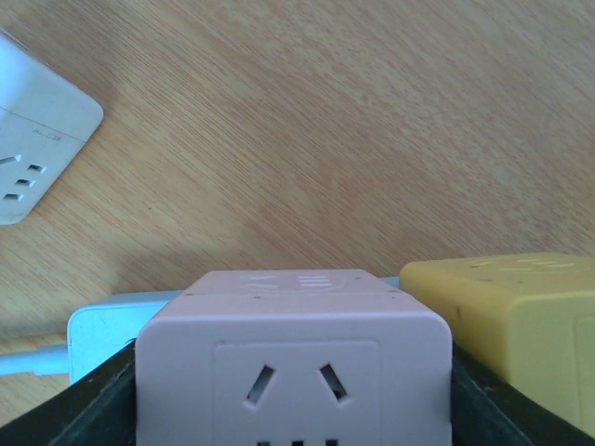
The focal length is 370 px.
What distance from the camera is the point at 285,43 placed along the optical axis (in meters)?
0.15

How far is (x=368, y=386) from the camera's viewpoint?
0.218 ft

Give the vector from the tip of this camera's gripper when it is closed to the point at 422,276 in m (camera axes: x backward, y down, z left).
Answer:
(-0.015, -0.017, -0.038)

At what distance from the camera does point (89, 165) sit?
0.481 ft

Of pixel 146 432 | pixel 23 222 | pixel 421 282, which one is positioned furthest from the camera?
pixel 23 222

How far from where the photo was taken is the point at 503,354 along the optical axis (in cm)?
7.1

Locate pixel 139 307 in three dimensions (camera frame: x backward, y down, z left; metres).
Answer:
(-0.123, 0.029, 0.052)

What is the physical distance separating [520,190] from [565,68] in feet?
0.19

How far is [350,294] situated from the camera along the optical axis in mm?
83

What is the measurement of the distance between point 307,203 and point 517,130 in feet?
0.32

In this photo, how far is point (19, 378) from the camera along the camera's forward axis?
5.72 inches

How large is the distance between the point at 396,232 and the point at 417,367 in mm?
93

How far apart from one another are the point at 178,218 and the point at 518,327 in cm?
12.2

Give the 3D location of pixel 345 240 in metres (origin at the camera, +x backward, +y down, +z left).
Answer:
(-0.153, 0.008, -0.021)

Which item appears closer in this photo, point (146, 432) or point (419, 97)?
point (146, 432)

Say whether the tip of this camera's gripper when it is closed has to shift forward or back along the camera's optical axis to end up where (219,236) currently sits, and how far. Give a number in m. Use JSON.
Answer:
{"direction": "forward", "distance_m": 0.055}

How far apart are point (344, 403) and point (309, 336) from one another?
1.4 centimetres

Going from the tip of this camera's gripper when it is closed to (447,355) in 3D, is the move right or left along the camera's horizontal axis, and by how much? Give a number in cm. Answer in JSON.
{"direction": "right", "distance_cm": 2.8}

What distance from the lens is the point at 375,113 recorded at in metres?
0.15

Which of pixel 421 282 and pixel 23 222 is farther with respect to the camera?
pixel 23 222

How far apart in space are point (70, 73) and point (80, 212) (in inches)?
2.22

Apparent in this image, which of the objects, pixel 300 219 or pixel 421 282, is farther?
pixel 300 219

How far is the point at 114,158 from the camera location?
0.15 meters

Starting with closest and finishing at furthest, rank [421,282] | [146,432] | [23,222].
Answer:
1. [146,432]
2. [421,282]
3. [23,222]

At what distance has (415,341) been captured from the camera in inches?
2.64

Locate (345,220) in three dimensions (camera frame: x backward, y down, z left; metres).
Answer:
(-0.153, 0.000, -0.021)

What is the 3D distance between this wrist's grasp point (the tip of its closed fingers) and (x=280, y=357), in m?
0.03
